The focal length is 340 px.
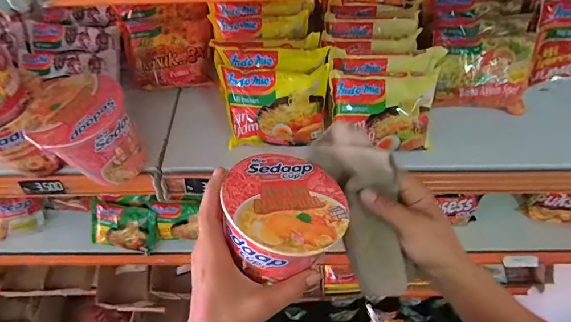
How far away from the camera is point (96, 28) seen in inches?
20.70

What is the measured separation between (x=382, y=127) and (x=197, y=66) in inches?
11.34

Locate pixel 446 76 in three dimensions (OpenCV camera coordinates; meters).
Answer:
(0.223, -0.116, 0.472)

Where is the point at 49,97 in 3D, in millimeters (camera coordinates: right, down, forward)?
(-274, -74, 397)

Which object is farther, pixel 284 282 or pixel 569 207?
pixel 569 207

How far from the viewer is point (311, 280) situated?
0.927ft

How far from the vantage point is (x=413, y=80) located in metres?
0.433

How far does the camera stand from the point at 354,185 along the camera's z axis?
31.3cm

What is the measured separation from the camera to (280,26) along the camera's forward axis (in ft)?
1.570

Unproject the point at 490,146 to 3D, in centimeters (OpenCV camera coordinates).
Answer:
(57.0, -4.0, 94.6)

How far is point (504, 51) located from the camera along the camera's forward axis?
0.454 metres

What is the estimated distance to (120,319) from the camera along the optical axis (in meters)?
1.349

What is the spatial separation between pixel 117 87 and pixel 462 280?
407 mm

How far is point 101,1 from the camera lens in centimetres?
23.4

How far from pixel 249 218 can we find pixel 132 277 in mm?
1037

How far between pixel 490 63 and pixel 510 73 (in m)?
0.032

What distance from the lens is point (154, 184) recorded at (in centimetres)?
46.6

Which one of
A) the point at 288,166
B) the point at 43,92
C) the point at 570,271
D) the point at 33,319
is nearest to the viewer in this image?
the point at 288,166

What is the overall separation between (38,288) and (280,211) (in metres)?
1.216

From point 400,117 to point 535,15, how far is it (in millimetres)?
257

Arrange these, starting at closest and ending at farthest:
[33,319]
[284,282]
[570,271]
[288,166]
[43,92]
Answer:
[284,282] → [288,166] → [43,92] → [570,271] → [33,319]

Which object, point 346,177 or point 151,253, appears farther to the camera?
point 151,253

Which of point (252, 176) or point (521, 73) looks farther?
point (521, 73)
